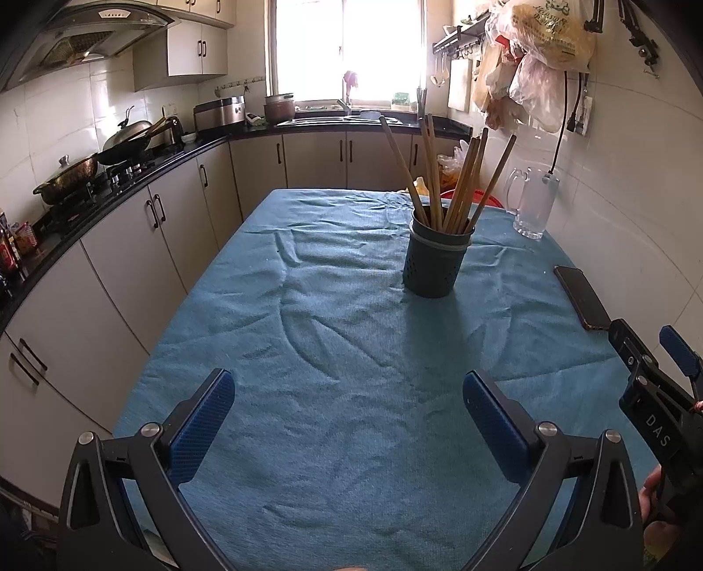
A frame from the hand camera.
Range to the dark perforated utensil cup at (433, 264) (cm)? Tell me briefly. Around 32.1 centimetres.
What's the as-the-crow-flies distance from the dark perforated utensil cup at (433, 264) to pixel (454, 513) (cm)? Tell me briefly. About 27.5 centimetres, straight-line.
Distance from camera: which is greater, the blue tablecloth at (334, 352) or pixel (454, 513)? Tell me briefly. Looks like the blue tablecloth at (334, 352).
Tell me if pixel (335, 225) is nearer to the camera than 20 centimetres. No.
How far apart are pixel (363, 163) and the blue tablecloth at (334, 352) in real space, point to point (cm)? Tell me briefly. Approximately 142.0 centimetres.
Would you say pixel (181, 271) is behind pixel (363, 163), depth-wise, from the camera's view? No.
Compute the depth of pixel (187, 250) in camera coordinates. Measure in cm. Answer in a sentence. It's roughly 115.8 centimetres from the lens.
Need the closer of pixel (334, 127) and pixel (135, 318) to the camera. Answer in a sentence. That's pixel (135, 318).
